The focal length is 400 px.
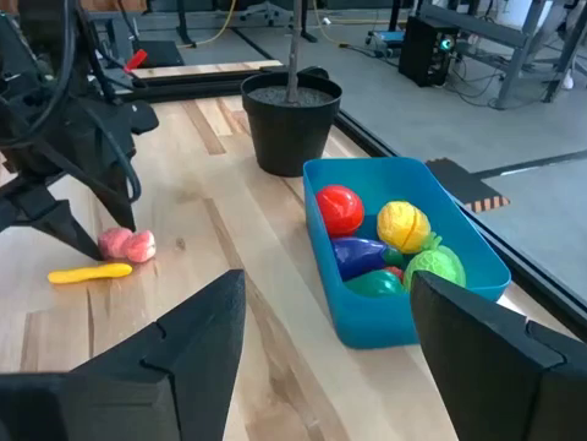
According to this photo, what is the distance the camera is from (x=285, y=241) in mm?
395

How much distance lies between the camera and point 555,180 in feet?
7.119

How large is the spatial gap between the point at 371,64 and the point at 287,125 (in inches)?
143.92

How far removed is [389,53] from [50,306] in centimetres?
408.3

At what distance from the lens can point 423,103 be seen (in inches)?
117.68

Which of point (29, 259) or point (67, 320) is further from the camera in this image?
point (29, 259)

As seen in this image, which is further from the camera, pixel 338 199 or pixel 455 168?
pixel 455 168

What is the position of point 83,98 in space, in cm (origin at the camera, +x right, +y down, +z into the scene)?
(-14.8, -8.6, 28.1)

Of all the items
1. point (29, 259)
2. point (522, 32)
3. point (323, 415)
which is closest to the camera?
point (323, 415)

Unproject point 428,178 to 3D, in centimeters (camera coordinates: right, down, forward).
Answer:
(13.3, -4.2, 38.9)

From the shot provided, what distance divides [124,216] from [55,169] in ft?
0.248

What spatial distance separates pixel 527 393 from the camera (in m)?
0.062

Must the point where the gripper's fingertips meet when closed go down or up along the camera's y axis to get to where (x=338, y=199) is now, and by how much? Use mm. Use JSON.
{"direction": "up", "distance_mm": 38}

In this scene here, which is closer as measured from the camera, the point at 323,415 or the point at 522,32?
the point at 323,415

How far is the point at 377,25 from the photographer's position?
4563 mm

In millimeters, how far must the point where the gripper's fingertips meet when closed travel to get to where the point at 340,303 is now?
178

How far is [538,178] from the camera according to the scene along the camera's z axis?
2177 millimetres

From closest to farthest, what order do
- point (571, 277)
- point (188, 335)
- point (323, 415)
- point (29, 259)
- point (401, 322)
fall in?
point (188, 335) → point (323, 415) → point (401, 322) → point (29, 259) → point (571, 277)

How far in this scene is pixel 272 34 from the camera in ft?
13.492

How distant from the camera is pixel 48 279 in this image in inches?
13.33

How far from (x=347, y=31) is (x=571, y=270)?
12.088 feet

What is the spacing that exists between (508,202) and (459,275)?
1.903 m

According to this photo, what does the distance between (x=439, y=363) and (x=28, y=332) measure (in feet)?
1.027

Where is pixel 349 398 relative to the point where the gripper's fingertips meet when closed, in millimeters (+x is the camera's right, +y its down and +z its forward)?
(26, 103, 162)

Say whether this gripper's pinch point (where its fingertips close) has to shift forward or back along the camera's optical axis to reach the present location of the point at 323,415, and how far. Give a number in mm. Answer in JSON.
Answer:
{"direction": "forward", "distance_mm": 152}

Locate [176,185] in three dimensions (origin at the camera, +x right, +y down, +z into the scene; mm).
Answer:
(-135, -41, 464)

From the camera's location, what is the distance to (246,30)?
4.181 m
